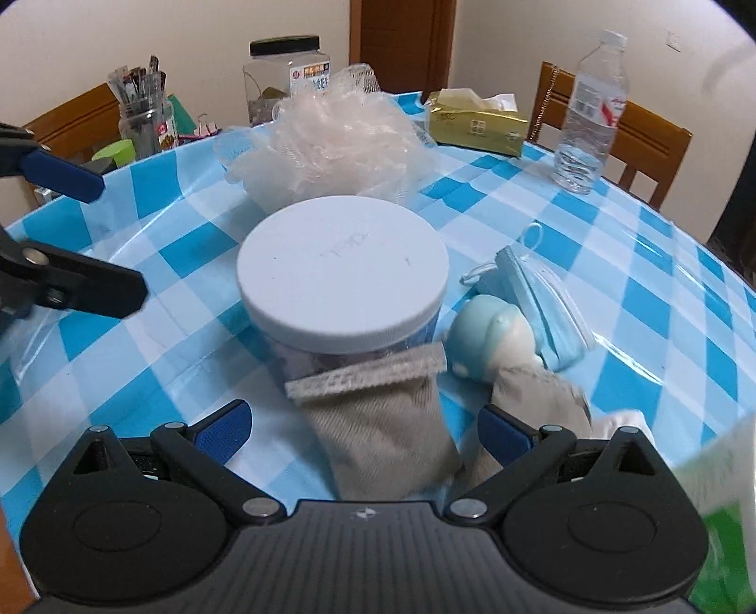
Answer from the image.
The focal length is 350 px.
How wide must the gripper open to fit around the white-lidded jar seen at (342, 280)? Round it.
Answer: 9 centimetres.
Estimate depth: the blue face mask seen at (515, 278). Round it.
Answer: 20 centimetres.
At what distance from the camera does the pale blue soft toy seen at (489, 335) appear? Round it.
Answer: 16 centimetres.
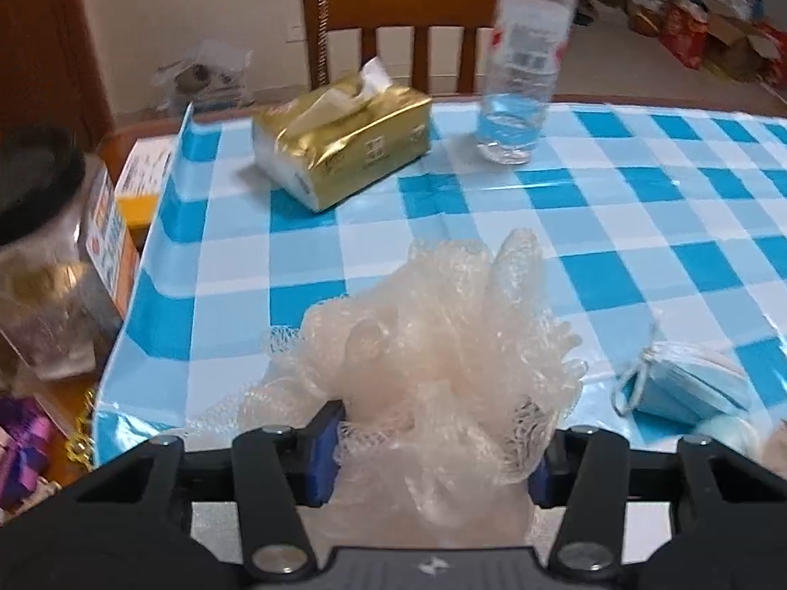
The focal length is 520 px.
Estimate depth: the black lid seen at (21, 180). Round it.
Answer: 20 centimetres.
At what distance from the camera does the cardboard box seen at (684, 35) appear? Round it.
Answer: 264 centimetres.
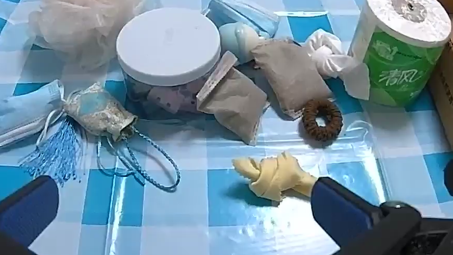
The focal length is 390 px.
Estimate depth: the green-wrapped toilet roll seen at (402, 33). Round it.
Answer: 31 centimetres.
At what distance from the camera does the white-lidded jar seen at (168, 49) appear? Round it.
Answer: 35 centimetres.
